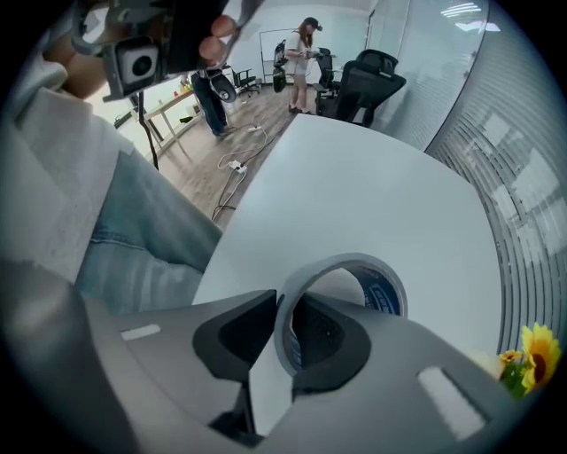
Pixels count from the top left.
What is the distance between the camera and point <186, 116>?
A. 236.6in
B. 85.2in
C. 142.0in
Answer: B
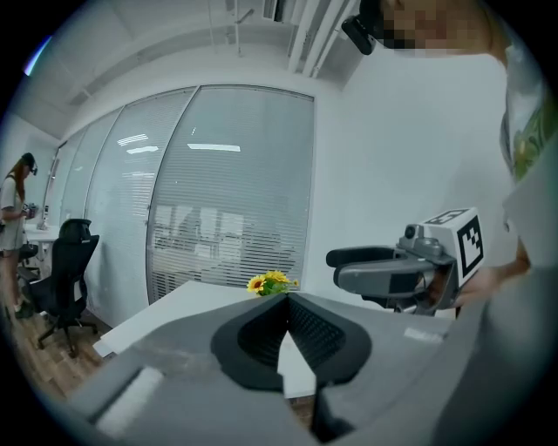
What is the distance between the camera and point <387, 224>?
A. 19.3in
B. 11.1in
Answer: A
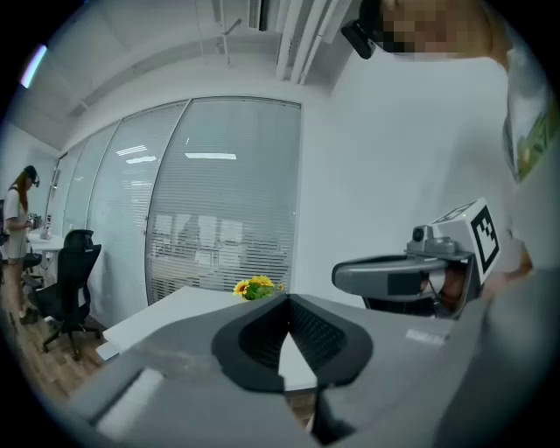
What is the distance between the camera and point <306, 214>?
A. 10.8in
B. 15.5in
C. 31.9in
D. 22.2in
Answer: C
